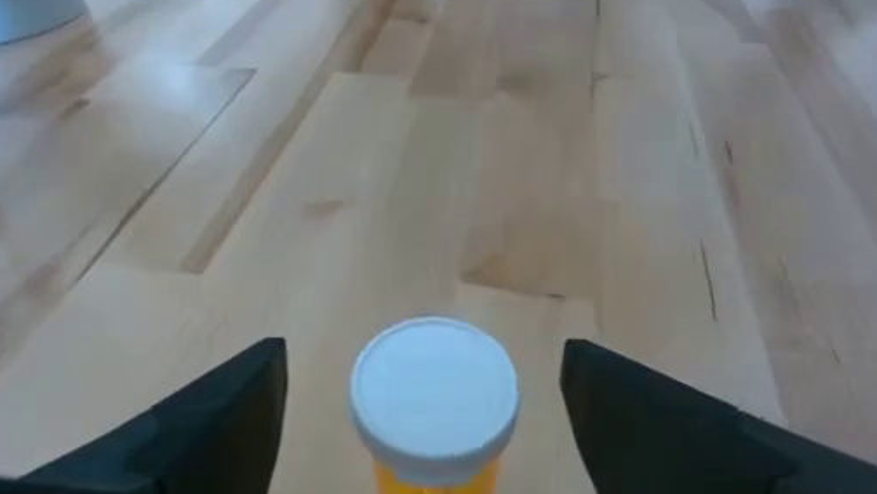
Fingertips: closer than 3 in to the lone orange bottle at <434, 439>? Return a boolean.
true
